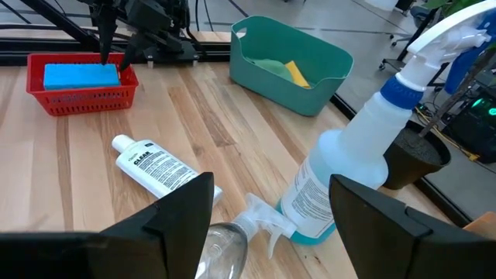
1. In this gripper-camera view, which is closer to the fingertips: the red basket located at (64, 101) or the white bottle located at (149, 163)?
The white bottle
2. Distance check: which is farther from the gripper's fingertips, the blue rectangular sponge or the spray bottle located at (346, 152)?
The blue rectangular sponge
